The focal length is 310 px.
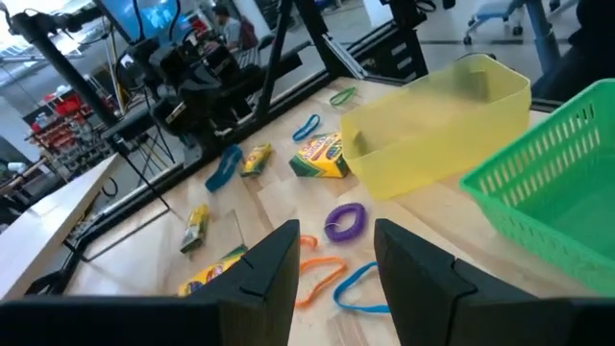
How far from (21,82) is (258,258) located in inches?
252.51

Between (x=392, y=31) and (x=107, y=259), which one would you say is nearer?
(x=107, y=259)

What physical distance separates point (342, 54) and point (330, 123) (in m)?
0.24

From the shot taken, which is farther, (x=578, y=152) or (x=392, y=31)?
(x=392, y=31)

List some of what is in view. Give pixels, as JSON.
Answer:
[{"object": "purple band", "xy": [346, 221]}]

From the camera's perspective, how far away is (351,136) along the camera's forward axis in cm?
40.9

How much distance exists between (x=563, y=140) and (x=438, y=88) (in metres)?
0.17

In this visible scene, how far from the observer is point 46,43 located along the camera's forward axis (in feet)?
3.28

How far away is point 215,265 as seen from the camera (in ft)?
1.27

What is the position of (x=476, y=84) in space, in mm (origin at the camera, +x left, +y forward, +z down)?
(-205, 382, -114)

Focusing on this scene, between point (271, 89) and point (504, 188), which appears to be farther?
point (271, 89)

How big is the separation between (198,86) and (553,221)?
0.52 metres

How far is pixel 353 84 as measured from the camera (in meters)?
0.70

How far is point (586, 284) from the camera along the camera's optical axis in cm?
19.3

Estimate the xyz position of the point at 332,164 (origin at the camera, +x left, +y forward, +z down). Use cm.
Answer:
(-3.1, 41.8, -1.5)

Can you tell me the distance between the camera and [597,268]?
163mm

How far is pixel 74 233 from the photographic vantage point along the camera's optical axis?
74.9cm

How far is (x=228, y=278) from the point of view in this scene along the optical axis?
6.5cm
